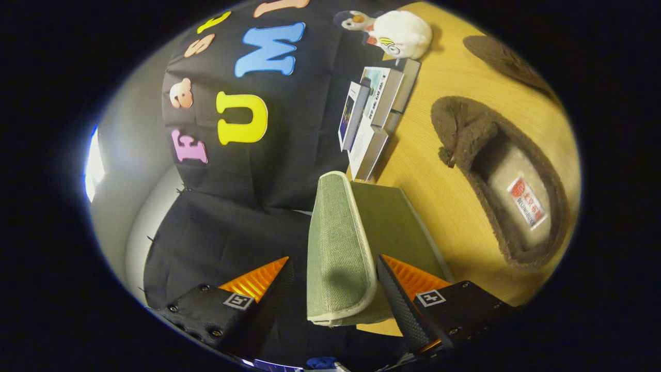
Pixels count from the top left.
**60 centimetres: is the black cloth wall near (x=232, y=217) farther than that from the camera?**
Yes

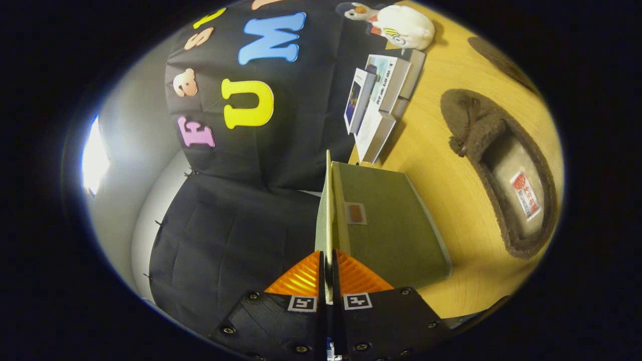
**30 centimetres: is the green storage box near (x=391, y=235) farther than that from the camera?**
No

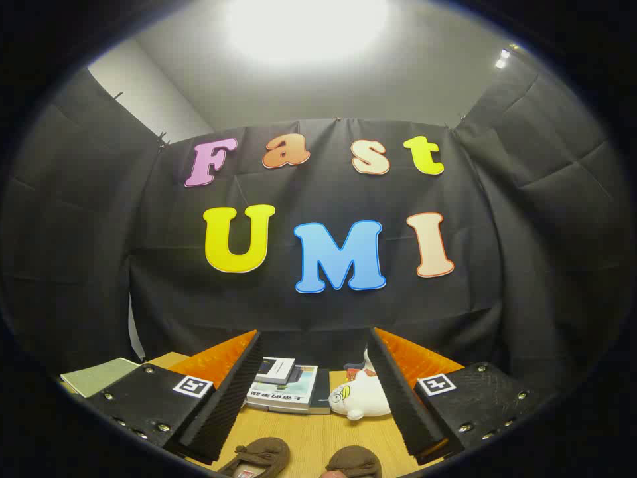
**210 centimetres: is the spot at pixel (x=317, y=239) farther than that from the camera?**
No

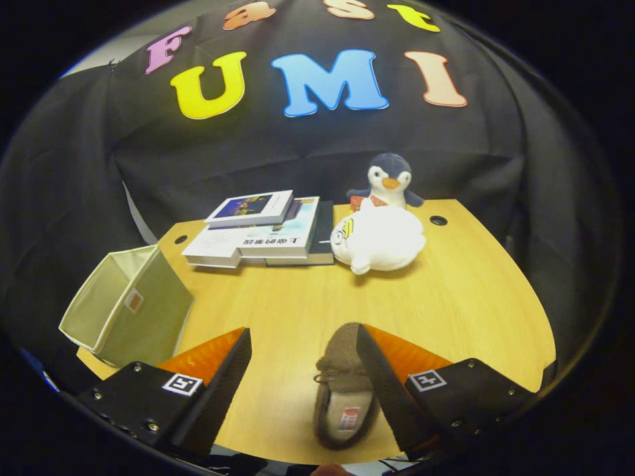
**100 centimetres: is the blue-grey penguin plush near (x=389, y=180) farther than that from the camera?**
No

